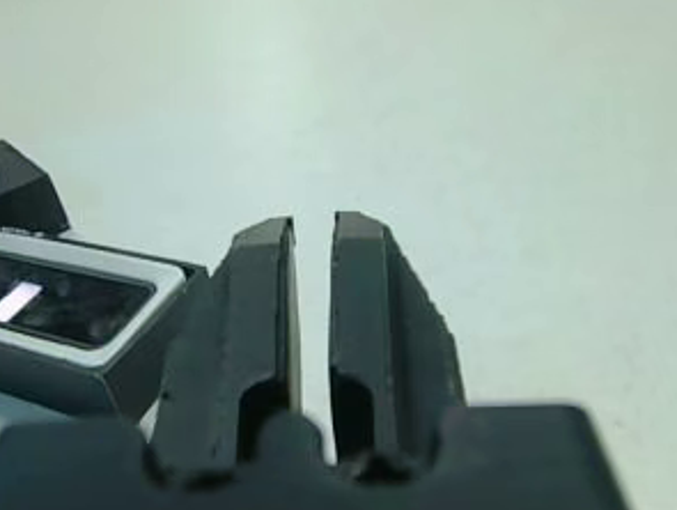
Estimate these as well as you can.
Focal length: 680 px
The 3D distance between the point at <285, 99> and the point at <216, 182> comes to 85 millimeters.
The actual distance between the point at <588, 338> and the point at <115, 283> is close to 135 millimeters.
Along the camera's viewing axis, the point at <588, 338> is 187 millimeters out.
